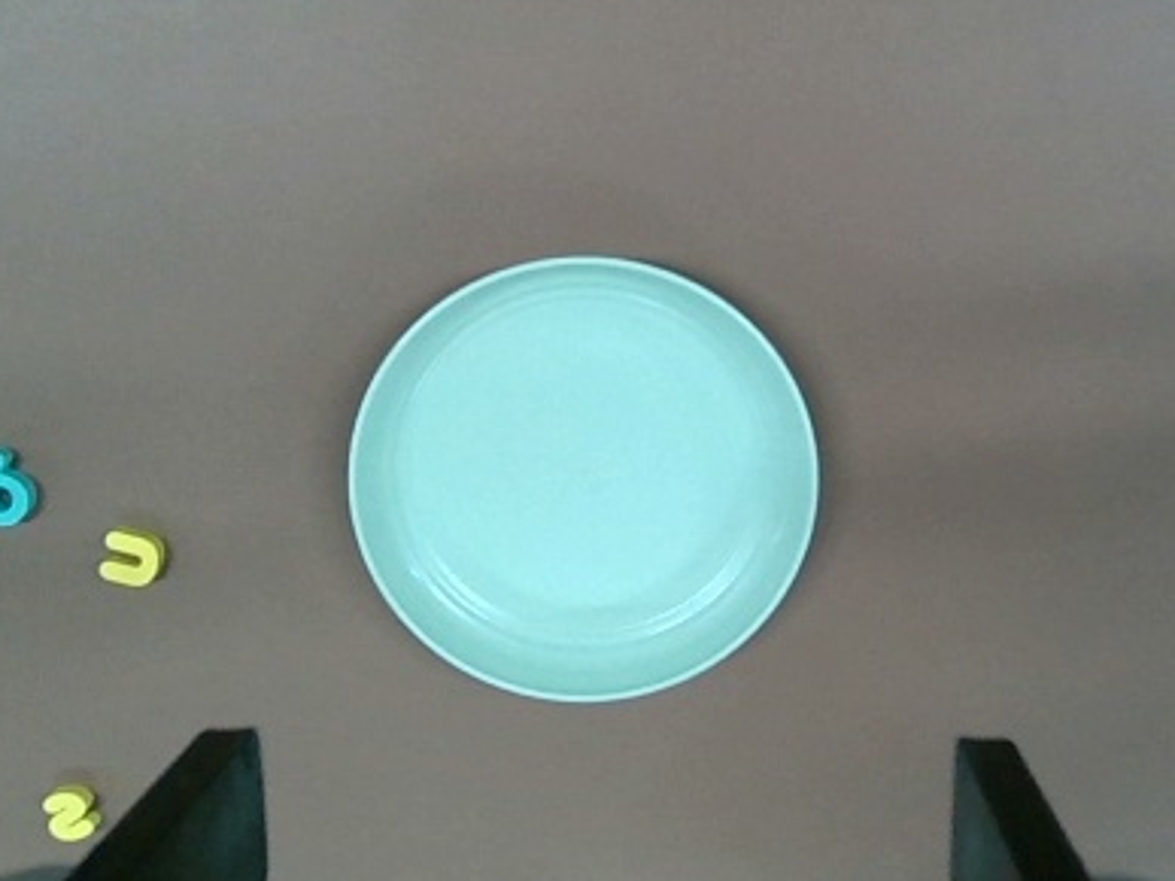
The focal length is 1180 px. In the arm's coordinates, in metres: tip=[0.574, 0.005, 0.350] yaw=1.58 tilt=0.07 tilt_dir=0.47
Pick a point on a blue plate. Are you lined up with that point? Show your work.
Blue plate: at (584, 445)
Going straight down, the gripper lands at: (637, 330)
Gap right in the picture ≈ -0.024 m
Gap up in the picture ≈ -0.051 m
Picture right, in the arm's axes = (cos(yaw), sin(yaw)) = (cos(1.58), sin(1.58)) = (-0.009, 1.000)
Picture up, in the arm's axes = (-sin(yaw), cos(yaw)) = (-1.000, -0.009)
Move = gap right * picture right + gap up * picture up = -0.024 * (-0.009, 1.000) + (-0.051) * (-1.000, -0.009) = (0.051, -0.024) m
Target = tip + move = (0.574, 0.005) + (0.051, -0.024) = (0.625, -0.019) m
Distance to move = sqrt(0.051^2 + (-0.024)^2) = 0.056 m
Lined up (within 0.02 m)? 0.056 >= 0.02, so no
